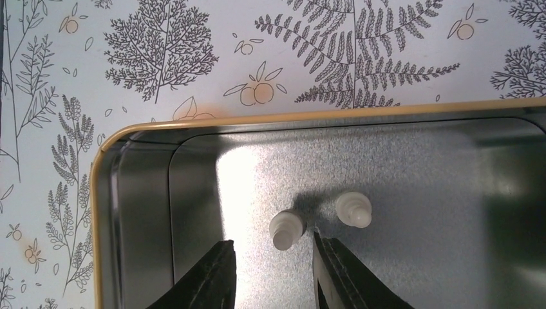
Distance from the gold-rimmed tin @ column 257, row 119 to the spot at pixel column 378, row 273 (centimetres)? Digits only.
9.9
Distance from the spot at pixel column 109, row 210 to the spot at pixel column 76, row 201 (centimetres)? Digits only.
8.0
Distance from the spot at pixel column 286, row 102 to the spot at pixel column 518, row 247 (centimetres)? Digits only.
12.6
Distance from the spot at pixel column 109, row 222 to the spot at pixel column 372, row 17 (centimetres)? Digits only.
14.5
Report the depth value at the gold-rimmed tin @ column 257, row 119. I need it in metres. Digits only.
0.087
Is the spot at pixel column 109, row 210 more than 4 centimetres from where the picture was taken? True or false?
true
